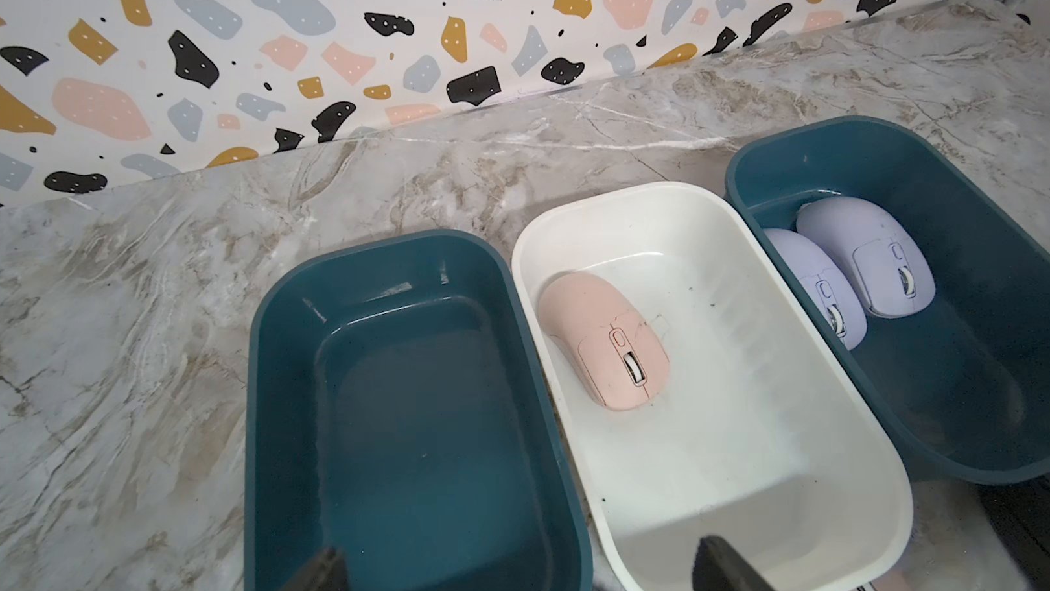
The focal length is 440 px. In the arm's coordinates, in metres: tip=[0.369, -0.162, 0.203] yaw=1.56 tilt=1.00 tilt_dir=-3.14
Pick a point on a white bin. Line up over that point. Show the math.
White bin: pixel (755, 457)
Where the gripper would land: (518, 584)
Offset right in the image: about 0.157 m
Offset up in the image: about 0.068 m
Image right, in the arm's axes = (cos(yaw), sin(yaw)) = (cos(1.56), sin(1.56)) = (0.011, 1.000)
Image up, in the arm's axes = (-sin(yaw), cos(yaw)) = (-1.000, 0.011)
Move = offset right * image right + offset up * image up = 0.157 * (0.011, 1.000) + 0.068 * (-1.000, 0.011) = (-0.066, 0.158) m
Target = tip + move = (0.369, -0.162) + (-0.066, 0.158) = (0.303, -0.004) m
Distance to move = sqrt((-0.066)^2 + 0.158^2) = 0.171 m
Lined up before moving (within 0.02 m)? 0.171 >= 0.02, so no
